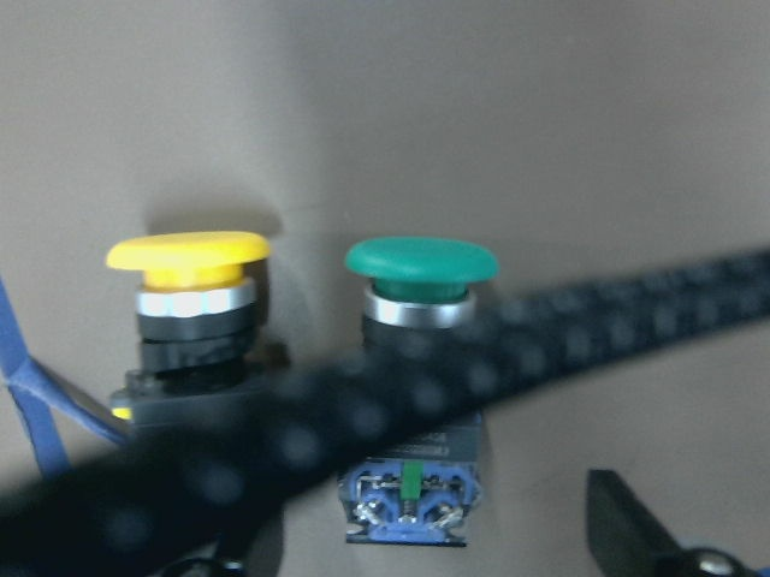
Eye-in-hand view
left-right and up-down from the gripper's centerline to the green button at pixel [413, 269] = Left: 0.6 cm, up: 6.5 cm.
